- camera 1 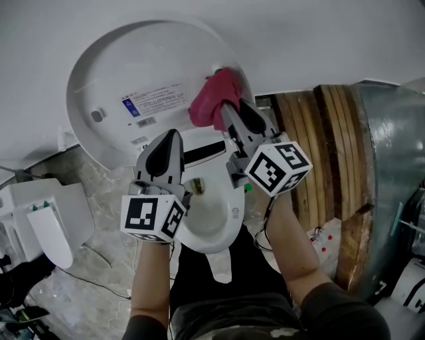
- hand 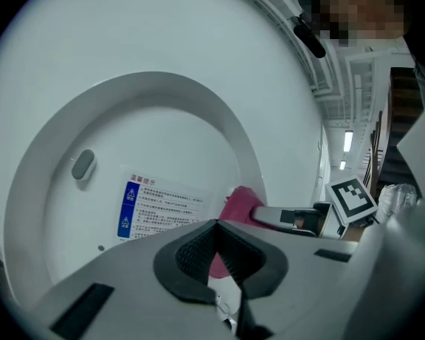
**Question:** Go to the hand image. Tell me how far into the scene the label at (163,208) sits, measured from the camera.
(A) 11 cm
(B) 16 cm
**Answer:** (B) 16 cm

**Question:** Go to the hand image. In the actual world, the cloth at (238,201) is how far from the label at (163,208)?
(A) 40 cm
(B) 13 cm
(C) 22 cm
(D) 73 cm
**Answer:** (B) 13 cm

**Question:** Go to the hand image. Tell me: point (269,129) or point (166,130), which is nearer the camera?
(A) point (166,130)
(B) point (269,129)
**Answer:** (A) point (166,130)

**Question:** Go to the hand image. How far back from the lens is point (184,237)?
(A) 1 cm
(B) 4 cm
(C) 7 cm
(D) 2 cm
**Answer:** (C) 7 cm

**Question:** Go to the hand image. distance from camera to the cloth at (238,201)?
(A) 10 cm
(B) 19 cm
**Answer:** (B) 19 cm

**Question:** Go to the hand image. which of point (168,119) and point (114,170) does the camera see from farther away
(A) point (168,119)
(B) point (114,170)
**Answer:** (A) point (168,119)

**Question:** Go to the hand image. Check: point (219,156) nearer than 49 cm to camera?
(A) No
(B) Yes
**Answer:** (B) Yes

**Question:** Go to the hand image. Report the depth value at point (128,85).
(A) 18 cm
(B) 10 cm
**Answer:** (B) 10 cm

